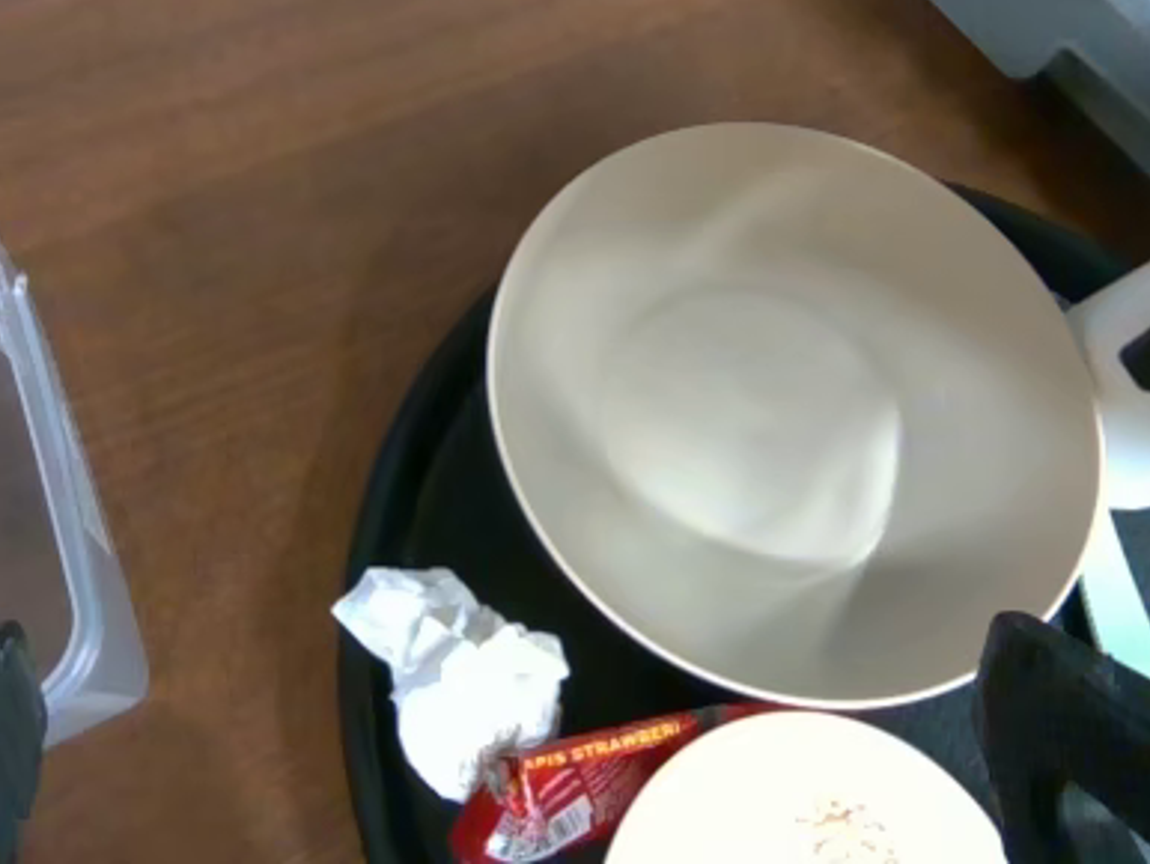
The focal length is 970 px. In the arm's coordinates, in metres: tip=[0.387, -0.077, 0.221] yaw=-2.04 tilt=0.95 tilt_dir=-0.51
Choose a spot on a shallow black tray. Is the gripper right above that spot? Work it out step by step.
Shallow black tray: pixel (442, 519)
Where the gripper would land: (475, 781)
Offset right in the image ~ -0.013 m
Offset up in the image ~ 0.082 m
Image right, in the arm's axes = (cos(yaw), sin(yaw)) = (cos(-2.04), sin(-2.04)) = (-0.452, -0.892)
Image up, in the arm's axes = (-sin(yaw), cos(yaw)) = (0.892, -0.452)
Move = offset right * image right + offset up * image up = -0.013 * (-0.452, -0.892) + 0.082 * (0.892, -0.452) = (0.079, -0.025) m
Goal = tip + move = (0.387, -0.077) + (0.079, -0.025) = (0.466, -0.102) m
Length of the move = sqrt(0.079**2 + (-0.025)**2) = 0.083 m
Lined up (within 0.02 m)? 0.083 >= 0.02, so no
